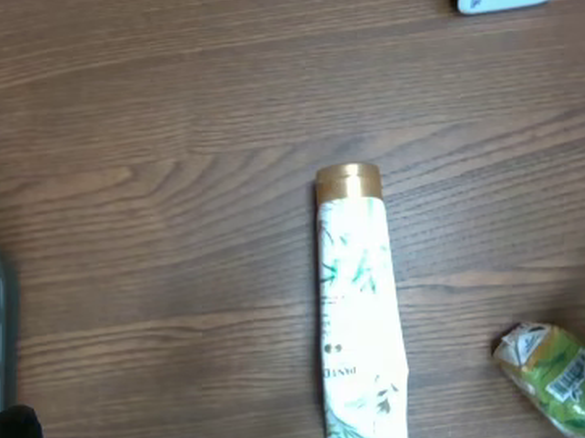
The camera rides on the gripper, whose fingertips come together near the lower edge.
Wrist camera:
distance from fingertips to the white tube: 26 centimetres
